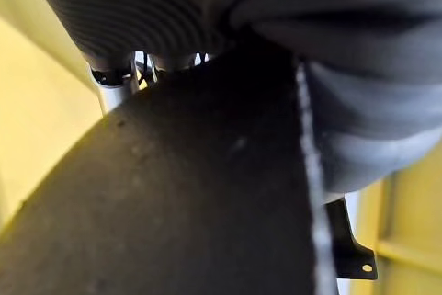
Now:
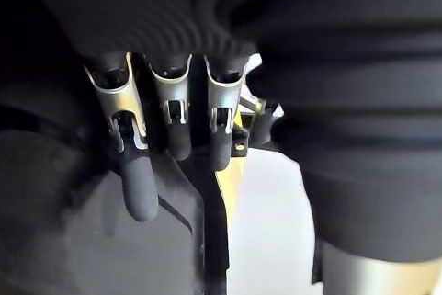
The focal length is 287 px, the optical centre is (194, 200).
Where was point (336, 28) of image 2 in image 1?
on the gripper
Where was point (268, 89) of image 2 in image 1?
on the gripper
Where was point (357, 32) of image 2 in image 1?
on the gripper
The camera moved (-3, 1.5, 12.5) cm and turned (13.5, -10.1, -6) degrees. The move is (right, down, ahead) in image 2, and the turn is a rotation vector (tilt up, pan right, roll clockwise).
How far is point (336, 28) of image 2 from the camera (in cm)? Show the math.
Same point in image 1: it moves with the camera, so can't triangulate
Depth ≈ 4.9 cm
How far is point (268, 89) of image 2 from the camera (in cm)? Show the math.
Same point in image 1: it moves with the camera, so can't triangulate
Depth ≈ 6.3 cm
